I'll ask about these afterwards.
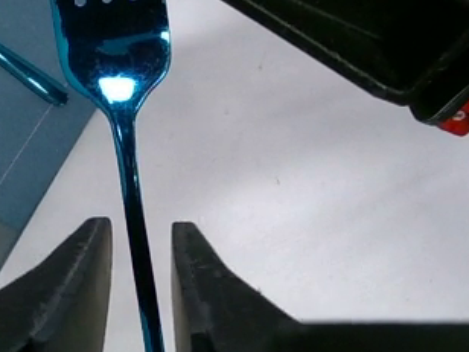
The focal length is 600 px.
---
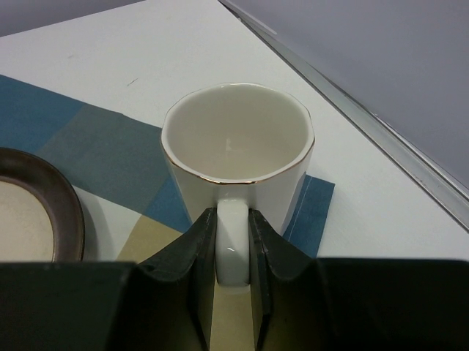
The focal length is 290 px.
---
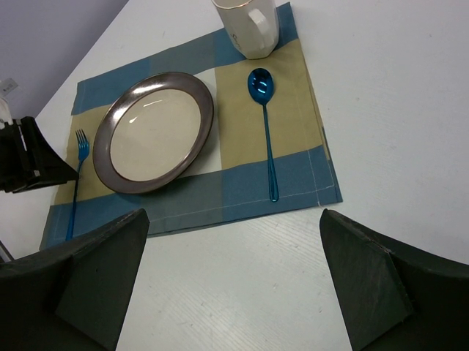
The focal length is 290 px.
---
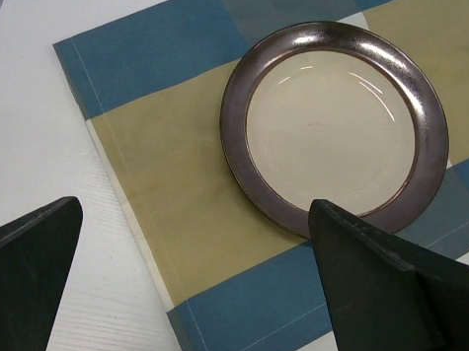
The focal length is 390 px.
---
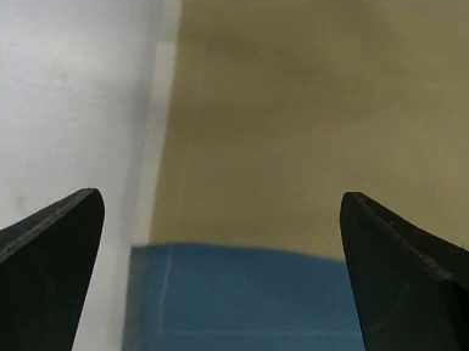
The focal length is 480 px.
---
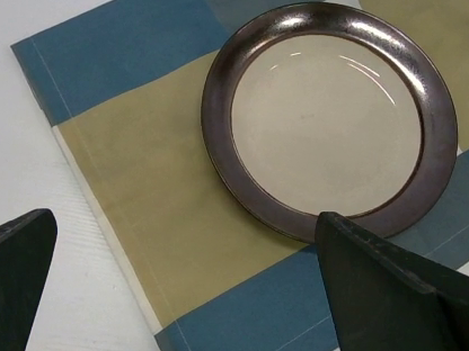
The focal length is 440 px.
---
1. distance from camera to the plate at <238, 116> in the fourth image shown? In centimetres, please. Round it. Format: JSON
{"estimate_cm": 37}
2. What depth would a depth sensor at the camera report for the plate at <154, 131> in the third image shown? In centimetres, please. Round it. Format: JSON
{"estimate_cm": 48}
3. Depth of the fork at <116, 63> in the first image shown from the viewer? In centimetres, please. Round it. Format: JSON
{"estimate_cm": 14}
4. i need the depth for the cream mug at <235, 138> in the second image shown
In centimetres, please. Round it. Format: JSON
{"estimate_cm": 19}
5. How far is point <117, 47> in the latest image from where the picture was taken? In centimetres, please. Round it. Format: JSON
{"estimate_cm": 40}
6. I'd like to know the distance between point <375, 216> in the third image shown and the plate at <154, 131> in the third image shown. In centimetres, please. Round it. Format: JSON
{"estimate_cm": 35}
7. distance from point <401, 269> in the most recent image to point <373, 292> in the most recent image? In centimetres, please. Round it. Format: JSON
{"estimate_cm": 1}
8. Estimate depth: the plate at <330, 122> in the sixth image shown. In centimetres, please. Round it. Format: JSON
{"estimate_cm": 40}
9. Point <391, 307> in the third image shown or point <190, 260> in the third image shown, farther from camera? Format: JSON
{"estimate": "point <190, 260> in the third image shown"}
